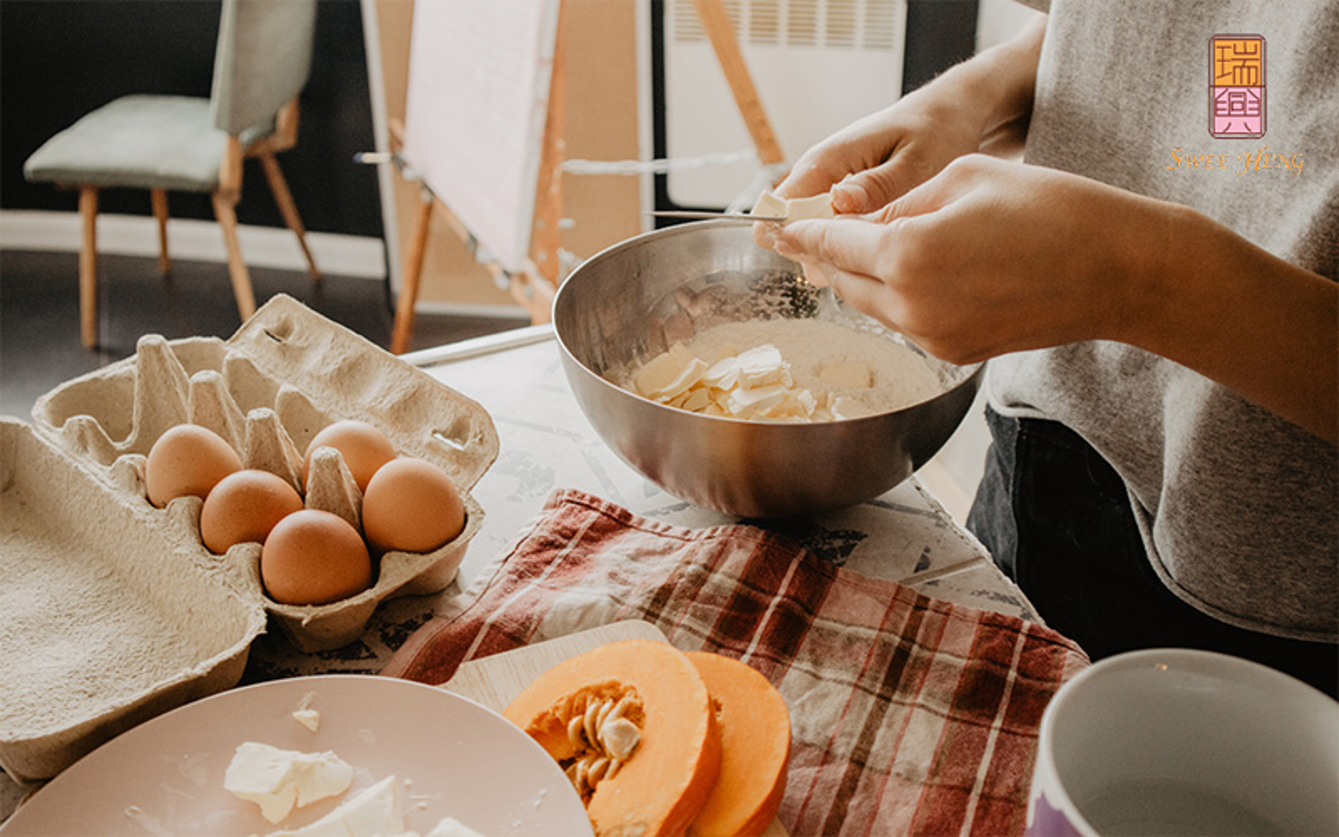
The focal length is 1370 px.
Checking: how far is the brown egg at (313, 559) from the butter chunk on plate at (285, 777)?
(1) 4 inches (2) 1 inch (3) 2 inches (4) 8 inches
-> 1
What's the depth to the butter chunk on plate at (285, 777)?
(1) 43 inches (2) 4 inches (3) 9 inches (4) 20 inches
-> 4
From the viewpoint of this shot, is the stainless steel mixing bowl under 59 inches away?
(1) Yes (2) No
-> 1
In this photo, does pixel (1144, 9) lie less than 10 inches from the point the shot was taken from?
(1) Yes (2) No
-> 2
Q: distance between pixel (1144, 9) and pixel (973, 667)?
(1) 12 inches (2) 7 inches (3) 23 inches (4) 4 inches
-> 1
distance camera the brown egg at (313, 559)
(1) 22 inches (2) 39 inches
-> 1
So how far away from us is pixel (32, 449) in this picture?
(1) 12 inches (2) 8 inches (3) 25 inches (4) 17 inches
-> 3
